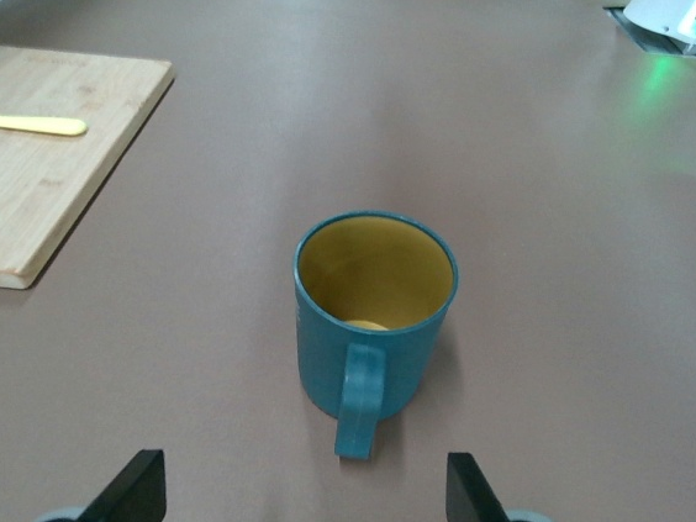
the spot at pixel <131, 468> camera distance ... 13.1 cm
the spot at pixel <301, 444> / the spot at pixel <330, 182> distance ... 24.6 cm
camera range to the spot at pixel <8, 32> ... 59.8 cm
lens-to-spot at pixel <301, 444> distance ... 26.2 cm
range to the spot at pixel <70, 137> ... 42.5 cm
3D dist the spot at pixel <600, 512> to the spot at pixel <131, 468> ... 23.9 cm
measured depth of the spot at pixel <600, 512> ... 24.8 cm
